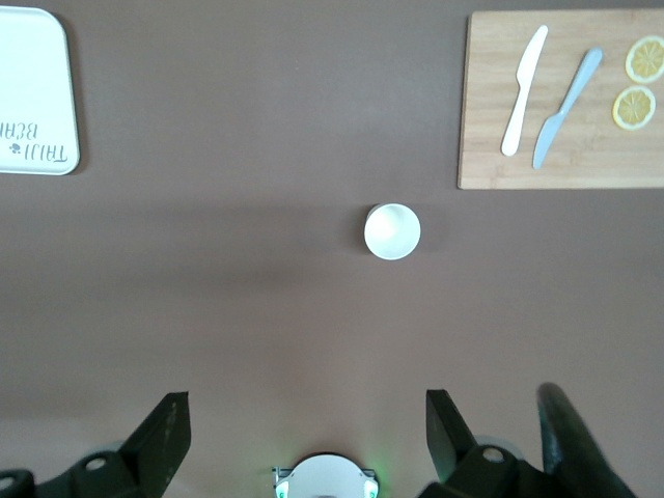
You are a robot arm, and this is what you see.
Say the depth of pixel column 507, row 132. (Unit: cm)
57.5 cm
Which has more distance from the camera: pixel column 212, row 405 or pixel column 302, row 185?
pixel column 212, row 405
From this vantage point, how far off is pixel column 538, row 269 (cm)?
63.9 cm
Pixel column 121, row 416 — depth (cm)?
70.2 cm
